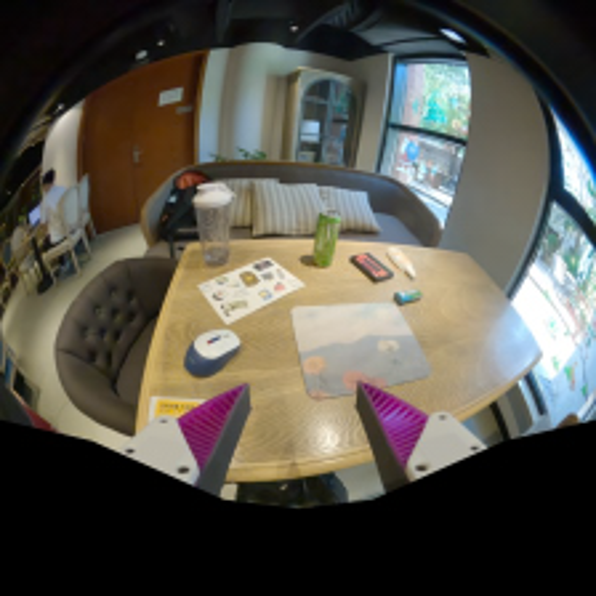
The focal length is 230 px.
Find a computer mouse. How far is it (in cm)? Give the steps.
Location: (216, 347)
Endpoints: (196, 337), (225, 366)
Apparent size = sqrt((225 - 196)**2 + (366 - 337)**2) = 41 px
Real size ~ 6.7 cm
Depth = focal length * real size / apparent size = 230 * 6.7 / 41 = 37.6 cm
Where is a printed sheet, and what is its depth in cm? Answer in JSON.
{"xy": [251, 286], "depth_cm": 54.5}
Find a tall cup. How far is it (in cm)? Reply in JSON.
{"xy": [214, 219], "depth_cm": 50.4}
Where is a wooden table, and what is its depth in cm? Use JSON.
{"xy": [453, 333], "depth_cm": 48.0}
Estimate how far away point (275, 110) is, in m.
2.16
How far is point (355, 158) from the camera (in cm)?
248.0
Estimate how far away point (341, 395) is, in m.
0.36
